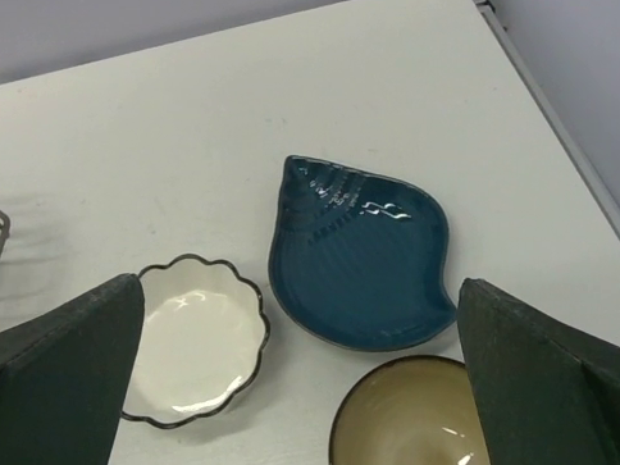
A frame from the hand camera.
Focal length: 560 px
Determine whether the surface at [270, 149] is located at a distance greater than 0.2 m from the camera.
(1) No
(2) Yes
(2) Yes
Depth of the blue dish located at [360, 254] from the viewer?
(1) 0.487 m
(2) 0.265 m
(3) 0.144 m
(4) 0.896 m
(1) 0.487 m
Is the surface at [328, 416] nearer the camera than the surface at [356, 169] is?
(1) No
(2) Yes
(2) Yes
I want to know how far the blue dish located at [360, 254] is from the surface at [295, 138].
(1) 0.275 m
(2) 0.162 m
(2) 0.162 m
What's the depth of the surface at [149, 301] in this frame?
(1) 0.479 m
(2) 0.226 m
(1) 0.479 m
